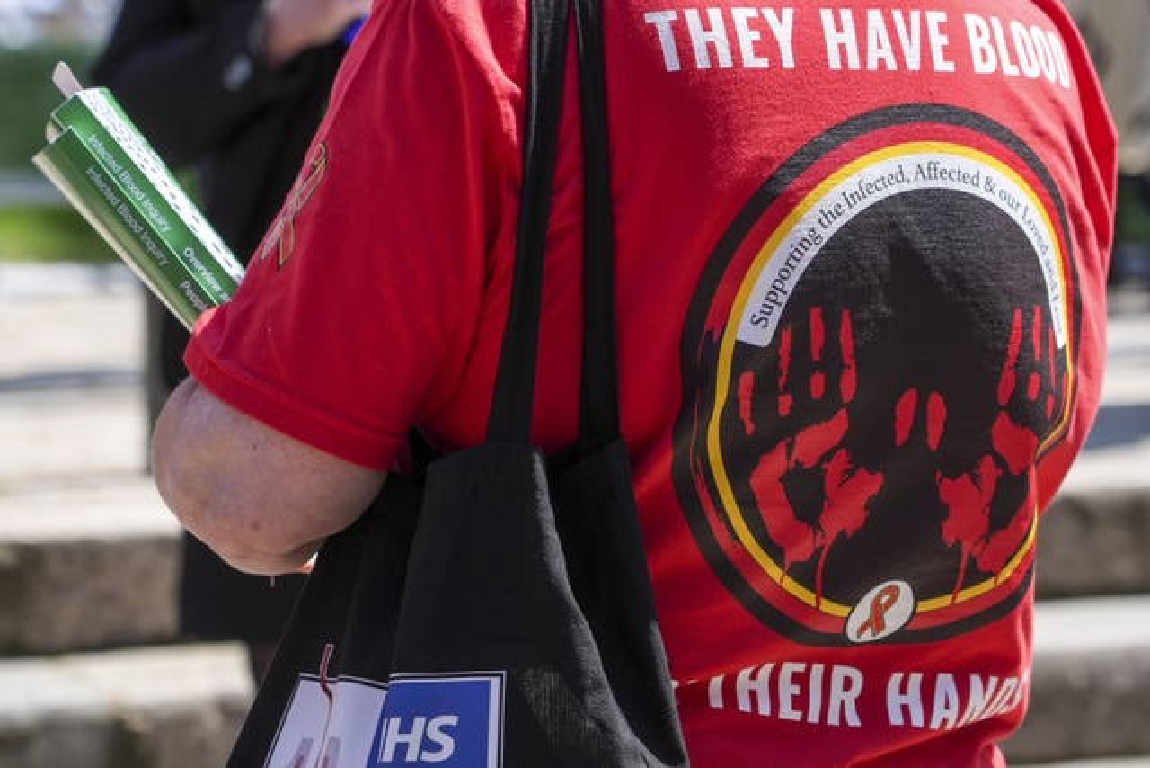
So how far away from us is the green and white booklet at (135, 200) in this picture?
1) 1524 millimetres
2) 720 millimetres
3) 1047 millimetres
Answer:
1
